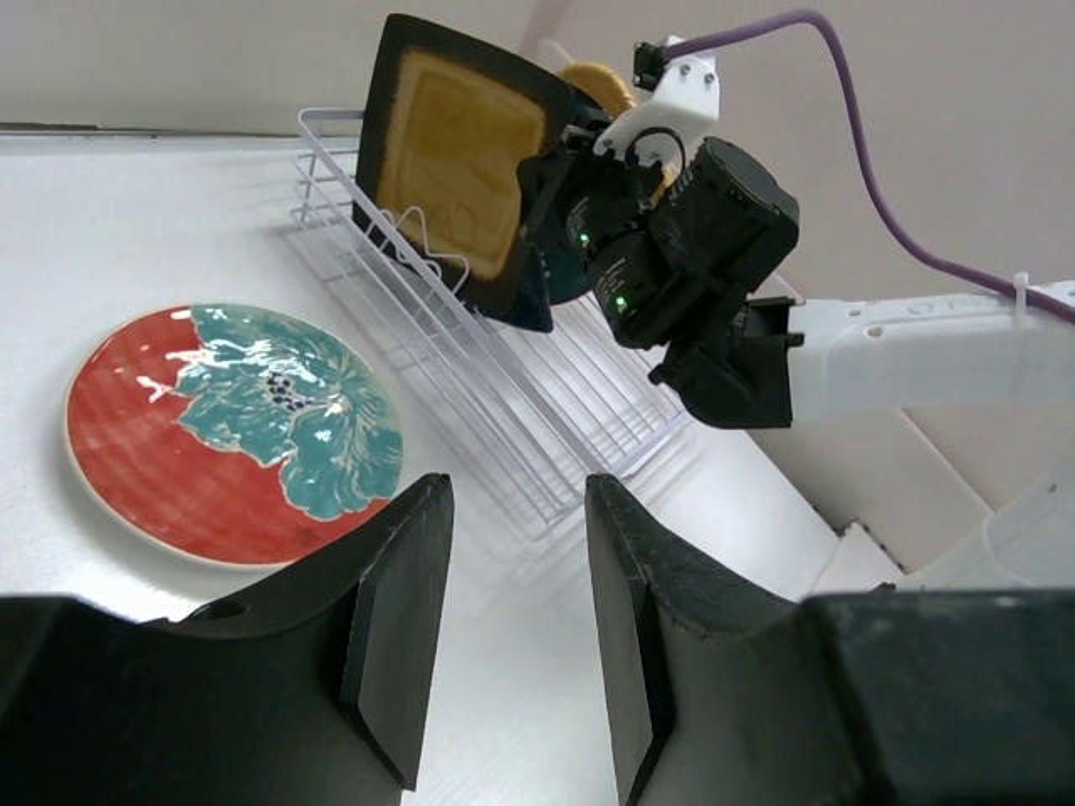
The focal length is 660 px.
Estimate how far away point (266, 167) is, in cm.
64.6
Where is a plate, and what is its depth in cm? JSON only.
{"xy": [232, 432], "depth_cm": 45.0}
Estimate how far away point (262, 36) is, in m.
0.613
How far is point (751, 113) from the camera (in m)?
0.739
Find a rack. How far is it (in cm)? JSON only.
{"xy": [555, 407], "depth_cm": 65.5}
